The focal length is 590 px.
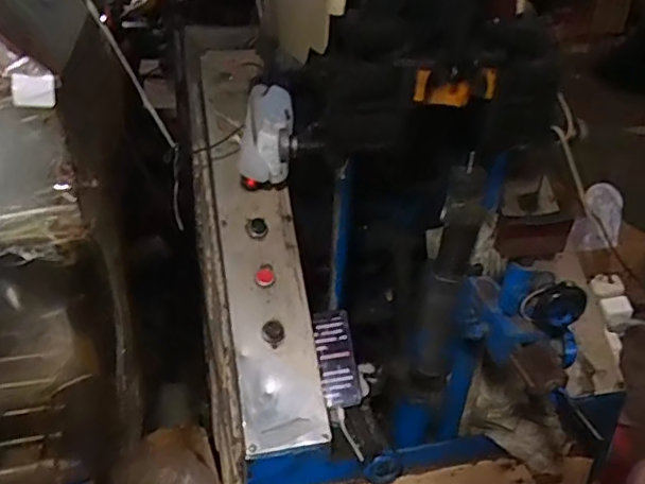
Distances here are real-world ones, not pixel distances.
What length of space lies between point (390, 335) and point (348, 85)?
68.5 centimetres

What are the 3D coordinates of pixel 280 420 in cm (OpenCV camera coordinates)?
(-6.2, 26.4, 87.7)

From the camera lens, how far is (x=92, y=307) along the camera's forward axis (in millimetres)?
627

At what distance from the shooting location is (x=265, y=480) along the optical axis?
2.841 feet

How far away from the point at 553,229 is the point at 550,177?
0.495 metres

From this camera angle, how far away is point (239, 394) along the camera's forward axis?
0.889 m

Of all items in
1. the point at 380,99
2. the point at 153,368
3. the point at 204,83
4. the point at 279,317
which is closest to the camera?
the point at 380,99

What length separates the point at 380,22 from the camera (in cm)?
82.6

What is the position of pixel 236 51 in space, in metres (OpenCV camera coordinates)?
(-0.156, -0.345, 1.073)

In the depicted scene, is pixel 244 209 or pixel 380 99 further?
pixel 244 209

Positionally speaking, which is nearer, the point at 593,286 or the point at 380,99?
the point at 380,99

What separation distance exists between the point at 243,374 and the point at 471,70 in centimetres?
55.0

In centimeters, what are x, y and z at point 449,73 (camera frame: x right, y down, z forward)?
(18.1, -24.0, 84.7)

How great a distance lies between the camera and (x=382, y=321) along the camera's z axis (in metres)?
1.296

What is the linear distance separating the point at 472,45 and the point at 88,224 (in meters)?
0.527

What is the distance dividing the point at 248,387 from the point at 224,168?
14.36 inches

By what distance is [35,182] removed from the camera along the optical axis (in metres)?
0.516

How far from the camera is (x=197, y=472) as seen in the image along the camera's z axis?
3.530ft

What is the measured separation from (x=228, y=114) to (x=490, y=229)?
1.651 ft

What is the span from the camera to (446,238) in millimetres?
856

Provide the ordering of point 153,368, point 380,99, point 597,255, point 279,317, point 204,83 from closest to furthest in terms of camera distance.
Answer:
point 380,99
point 279,317
point 204,83
point 597,255
point 153,368

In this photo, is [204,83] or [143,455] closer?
[204,83]

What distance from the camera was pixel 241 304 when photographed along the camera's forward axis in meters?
0.932
